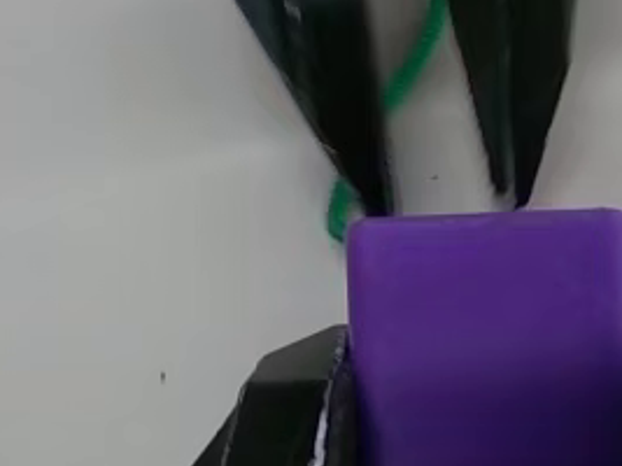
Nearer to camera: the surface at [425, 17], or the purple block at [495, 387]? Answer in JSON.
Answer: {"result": "purple block at [495, 387]"}
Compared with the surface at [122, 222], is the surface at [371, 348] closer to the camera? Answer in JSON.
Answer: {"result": true}
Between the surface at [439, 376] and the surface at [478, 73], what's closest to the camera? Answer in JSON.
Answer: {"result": "surface at [439, 376]"}
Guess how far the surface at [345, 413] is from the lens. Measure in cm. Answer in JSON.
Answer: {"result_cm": 8.0}
